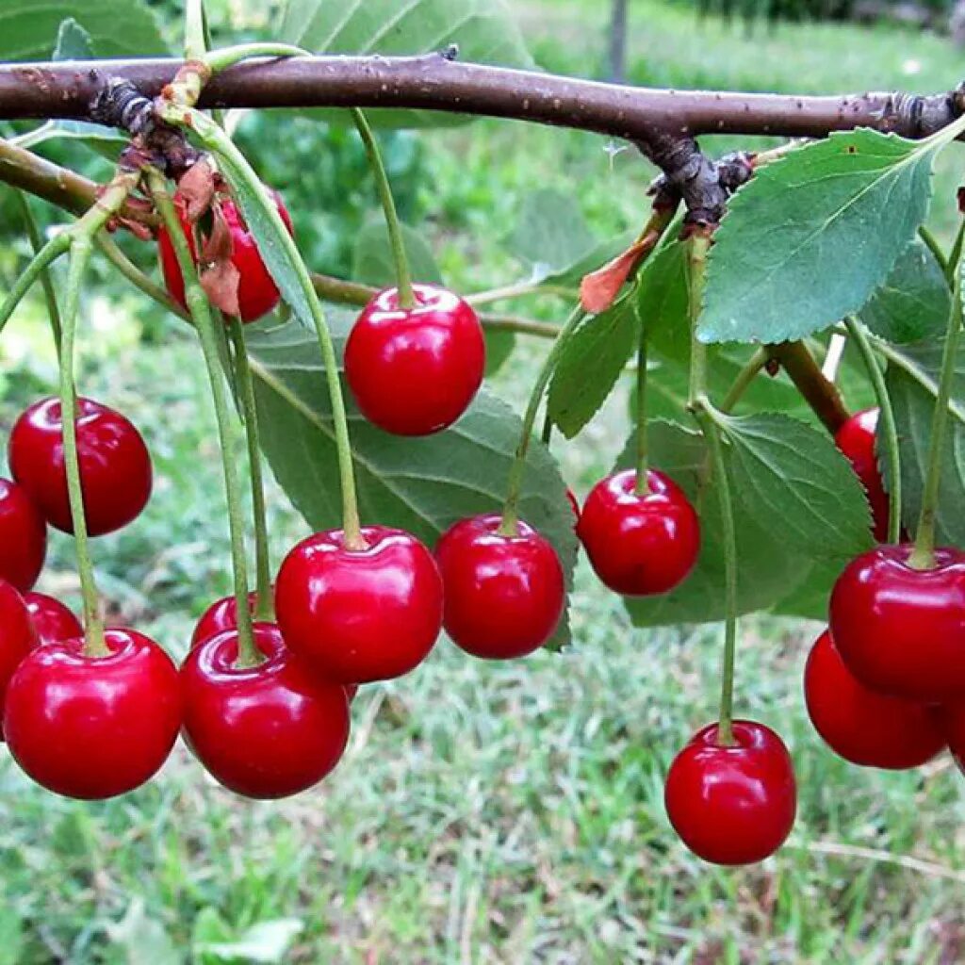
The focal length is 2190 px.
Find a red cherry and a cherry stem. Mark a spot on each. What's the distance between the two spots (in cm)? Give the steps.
Red cherry: pixel (260, 716), depth ≈ 25.7 cm
Cherry stem: pixel (220, 411), depth ≈ 24.7 cm
Offset in the image plane ≈ 3.6 cm
Depth offset = 25.7 − 24.7 = 1.0 cm
Total distance = √(offset in the image plane² + depth offset²) = √(3.6² + 1.0²) = 3.7 cm
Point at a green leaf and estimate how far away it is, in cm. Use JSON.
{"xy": [390, 459], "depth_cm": 31.7}
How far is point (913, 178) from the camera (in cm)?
25.8
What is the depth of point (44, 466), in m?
0.298
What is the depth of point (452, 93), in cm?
27.2
